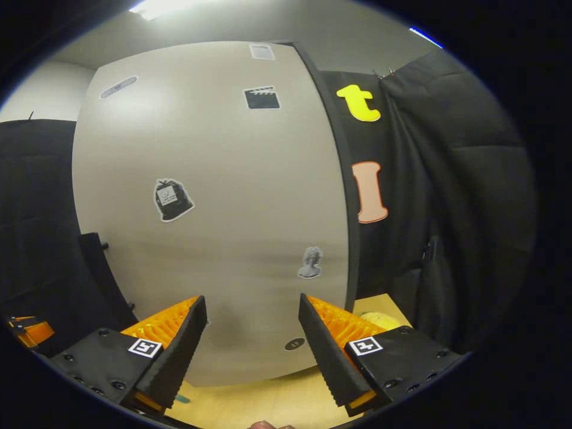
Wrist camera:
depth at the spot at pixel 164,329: 78 millimeters
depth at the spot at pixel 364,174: 830 millimeters
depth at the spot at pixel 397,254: 855 millimeters
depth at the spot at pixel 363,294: 878 millimeters
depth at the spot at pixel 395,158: 842 millimeters
